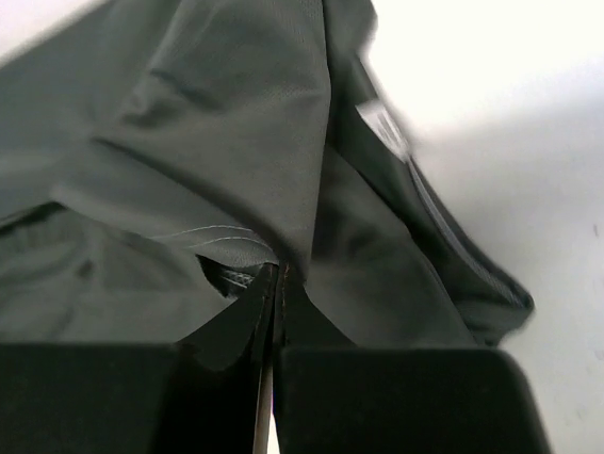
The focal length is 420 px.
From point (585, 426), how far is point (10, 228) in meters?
0.361

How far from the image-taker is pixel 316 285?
230mm

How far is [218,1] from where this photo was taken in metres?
0.184

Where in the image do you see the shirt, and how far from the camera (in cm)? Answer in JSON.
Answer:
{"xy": [233, 94], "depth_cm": 19.5}

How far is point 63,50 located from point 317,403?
26.4 cm

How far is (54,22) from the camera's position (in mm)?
232

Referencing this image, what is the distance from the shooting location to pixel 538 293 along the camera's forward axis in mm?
204

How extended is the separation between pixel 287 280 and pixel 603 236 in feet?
0.508

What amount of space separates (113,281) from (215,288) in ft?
0.247

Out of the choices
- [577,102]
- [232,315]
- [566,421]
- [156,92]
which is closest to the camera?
[232,315]

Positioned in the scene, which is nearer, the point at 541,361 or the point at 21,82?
the point at 541,361

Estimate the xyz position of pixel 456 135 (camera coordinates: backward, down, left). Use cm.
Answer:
(-19.2, -4.2, -7.1)

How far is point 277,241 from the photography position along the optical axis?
18.9 centimetres

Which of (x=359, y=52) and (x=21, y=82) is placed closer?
(x=359, y=52)

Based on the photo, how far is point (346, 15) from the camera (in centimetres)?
18.5

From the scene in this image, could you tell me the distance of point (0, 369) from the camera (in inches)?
1.27

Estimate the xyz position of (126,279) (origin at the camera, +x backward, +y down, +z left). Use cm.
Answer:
(-26.7, 3.4, 11.4)

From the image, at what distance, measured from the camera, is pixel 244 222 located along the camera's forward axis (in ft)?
0.634
